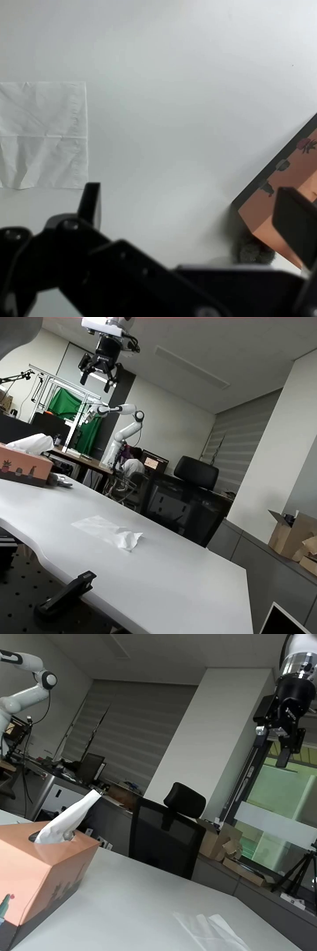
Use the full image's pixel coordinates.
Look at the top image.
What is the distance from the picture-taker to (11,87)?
22.36 inches

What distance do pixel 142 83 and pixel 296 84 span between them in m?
0.273

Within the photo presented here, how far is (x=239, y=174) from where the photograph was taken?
64.2 centimetres

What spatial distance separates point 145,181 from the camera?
0.637 meters

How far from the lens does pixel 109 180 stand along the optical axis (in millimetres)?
632

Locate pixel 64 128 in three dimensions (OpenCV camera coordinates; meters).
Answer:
(-0.177, -0.058, 0.596)

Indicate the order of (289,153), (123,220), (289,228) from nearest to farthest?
(289,228) → (289,153) → (123,220)

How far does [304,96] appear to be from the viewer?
606 mm

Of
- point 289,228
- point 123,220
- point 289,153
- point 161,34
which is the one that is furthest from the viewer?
point 123,220

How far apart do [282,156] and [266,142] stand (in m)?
0.039

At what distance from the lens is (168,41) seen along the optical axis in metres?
0.565

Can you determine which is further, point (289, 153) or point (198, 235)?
point (198, 235)

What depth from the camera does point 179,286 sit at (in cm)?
7.8

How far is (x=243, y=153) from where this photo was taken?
24.81 inches

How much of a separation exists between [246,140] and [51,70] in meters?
0.382

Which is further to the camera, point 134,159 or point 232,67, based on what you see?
point 134,159

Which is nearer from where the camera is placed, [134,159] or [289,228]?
[289,228]

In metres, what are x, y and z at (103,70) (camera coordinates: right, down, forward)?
(-0.099, -0.157, 0.571)

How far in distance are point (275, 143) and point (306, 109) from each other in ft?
0.265

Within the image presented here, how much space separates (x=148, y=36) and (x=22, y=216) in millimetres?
432

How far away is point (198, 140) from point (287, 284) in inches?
20.87

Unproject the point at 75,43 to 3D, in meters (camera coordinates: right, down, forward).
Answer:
(-0.146, -0.201, 0.555)

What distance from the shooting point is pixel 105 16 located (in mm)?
546
